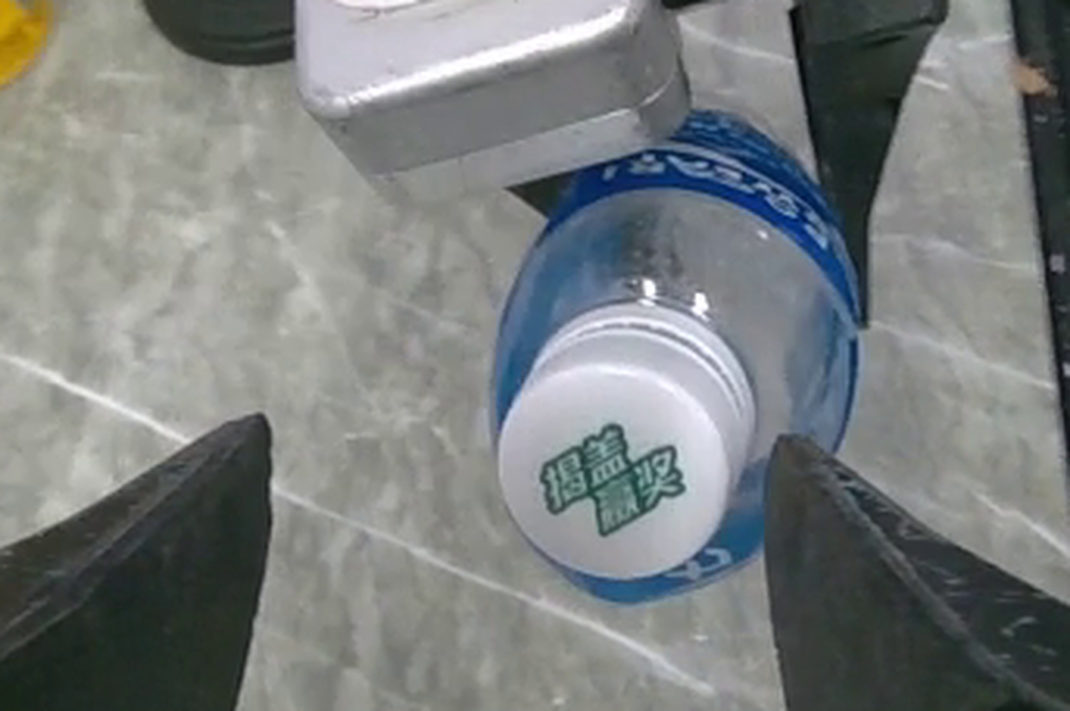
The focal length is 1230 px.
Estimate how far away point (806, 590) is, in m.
0.123
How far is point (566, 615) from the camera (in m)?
0.359
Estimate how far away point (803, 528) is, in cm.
12.6
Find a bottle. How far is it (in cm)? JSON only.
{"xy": [678, 322], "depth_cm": 15.7}
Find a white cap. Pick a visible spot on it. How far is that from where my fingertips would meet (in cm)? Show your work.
Where the fingertips would meet: pixel (518, 461), depth: about 14.9 cm
White cap: pixel (622, 456), depth: about 14.7 cm
Ahead = object depth - fingertip depth = 14.7 - 14.9 = -0.2 cm
Right of the fingertips: about 1.3 cm
Down from the fingertips: about -0.1 cm
Total distance = sqrt(ahead^2 + right^2 + down^2) = sqrt((-0.2)^2 + 1.3^2 + (-0.1)^2) = 1.3 cm
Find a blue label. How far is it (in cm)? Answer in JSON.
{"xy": [719, 154], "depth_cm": 18.3}
